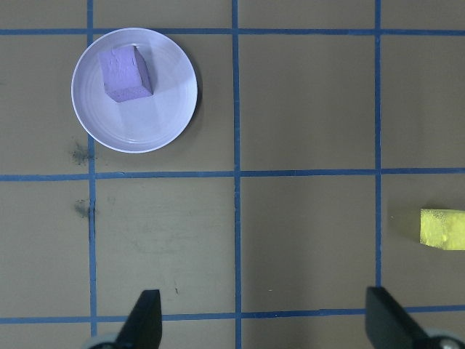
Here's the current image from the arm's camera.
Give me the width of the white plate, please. From the image, the width of the white plate is estimated at 19.8 cm.
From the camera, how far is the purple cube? The purple cube has a depth from the camera of 49.6 cm.
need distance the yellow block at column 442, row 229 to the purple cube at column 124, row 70 As the crow flies, the yellow block at column 442, row 229 to the purple cube at column 124, row 70 is 53.9 cm.
